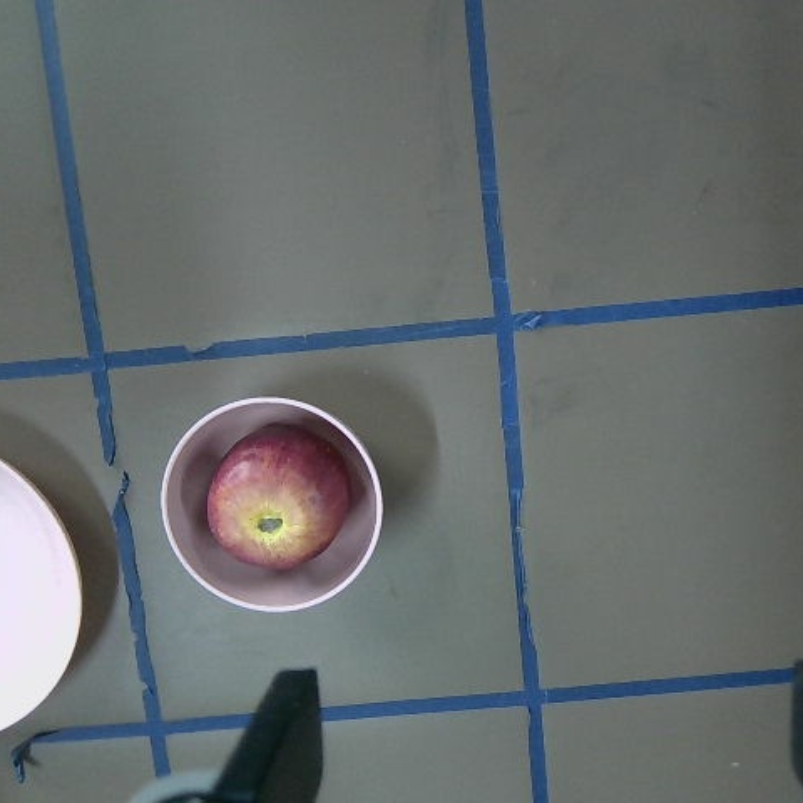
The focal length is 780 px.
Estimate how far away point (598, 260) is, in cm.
45.2
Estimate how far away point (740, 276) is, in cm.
45.3
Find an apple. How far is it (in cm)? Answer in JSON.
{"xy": [278, 511], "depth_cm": 40.7}
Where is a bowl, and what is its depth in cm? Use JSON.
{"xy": [181, 537], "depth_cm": 42.9}
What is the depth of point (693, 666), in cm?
49.0
